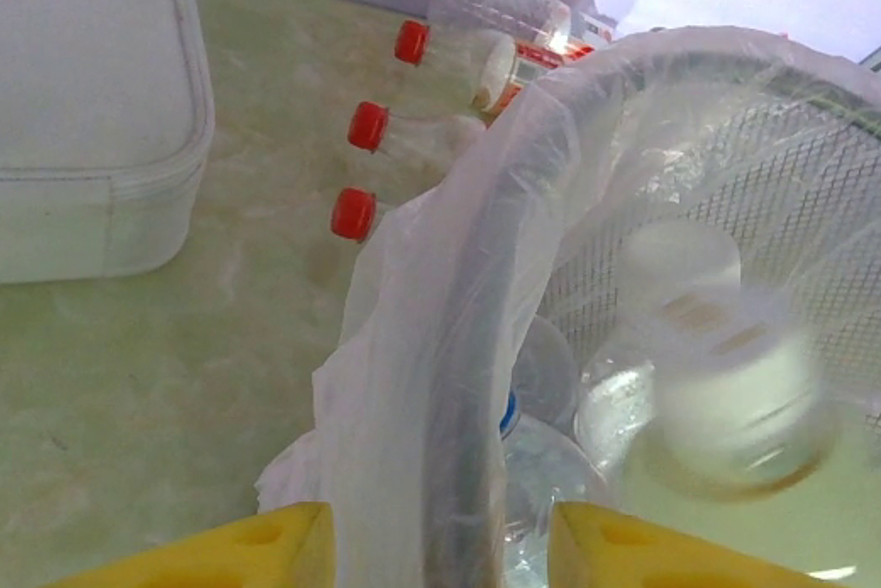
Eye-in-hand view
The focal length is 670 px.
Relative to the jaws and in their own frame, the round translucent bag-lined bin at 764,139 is 9.4 centimetres to the right, 1.5 centimetres up and 12.3 centimetres forward.
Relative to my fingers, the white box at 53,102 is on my left.
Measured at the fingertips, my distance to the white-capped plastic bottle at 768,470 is 16.6 centimetres.
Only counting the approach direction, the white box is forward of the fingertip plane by 21.7 centimetres.
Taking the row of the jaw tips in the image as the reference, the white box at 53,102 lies above it.
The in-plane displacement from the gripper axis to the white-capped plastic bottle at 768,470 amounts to 10.7 centimetres to the right and 8.6 centimetres down.
